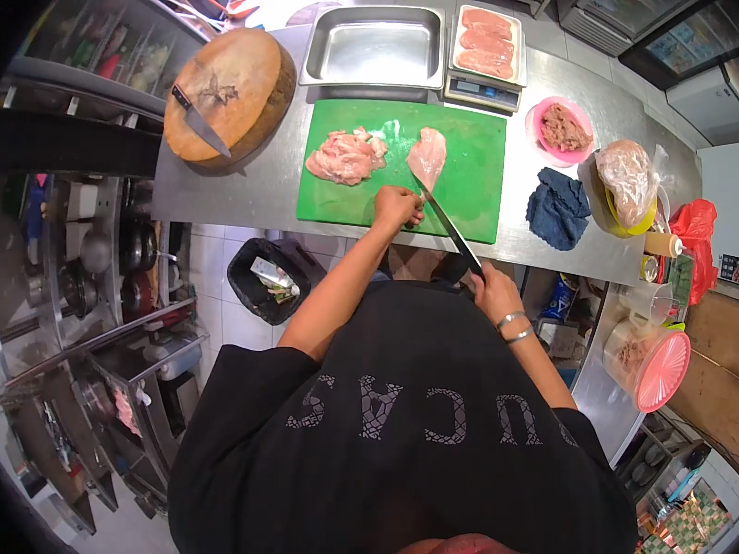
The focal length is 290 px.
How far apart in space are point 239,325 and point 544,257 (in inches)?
64.44

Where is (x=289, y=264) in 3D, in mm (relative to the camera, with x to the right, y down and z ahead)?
(-318, -51, 1101)

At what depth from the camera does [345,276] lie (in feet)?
1.490

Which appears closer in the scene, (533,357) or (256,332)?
(533,357)

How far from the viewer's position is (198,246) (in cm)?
155.2

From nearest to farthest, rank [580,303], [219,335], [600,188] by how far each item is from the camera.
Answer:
1. [600,188]
2. [580,303]
3. [219,335]

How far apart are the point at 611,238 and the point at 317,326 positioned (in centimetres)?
71.4

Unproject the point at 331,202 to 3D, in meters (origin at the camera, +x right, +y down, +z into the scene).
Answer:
(-0.083, -0.160, 0.600)

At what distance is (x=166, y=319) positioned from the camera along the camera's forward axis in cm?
136.6

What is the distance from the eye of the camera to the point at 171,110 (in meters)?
0.522

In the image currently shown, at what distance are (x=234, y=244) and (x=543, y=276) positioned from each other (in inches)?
66.59

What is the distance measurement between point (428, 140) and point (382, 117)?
0.397ft

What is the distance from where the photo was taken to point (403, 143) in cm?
56.4

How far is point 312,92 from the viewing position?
1.858ft

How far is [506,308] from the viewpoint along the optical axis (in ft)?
1.452

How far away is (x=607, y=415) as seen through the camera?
667mm

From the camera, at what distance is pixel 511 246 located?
0.581 m

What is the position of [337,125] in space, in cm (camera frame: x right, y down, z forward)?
(-7.5, -33.6, 56.8)

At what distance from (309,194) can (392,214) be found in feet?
0.704

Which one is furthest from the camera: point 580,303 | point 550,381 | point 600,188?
point 580,303

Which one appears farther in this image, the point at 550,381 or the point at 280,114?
the point at 280,114

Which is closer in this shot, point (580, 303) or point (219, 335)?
point (580, 303)

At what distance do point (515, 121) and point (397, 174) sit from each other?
1.017ft
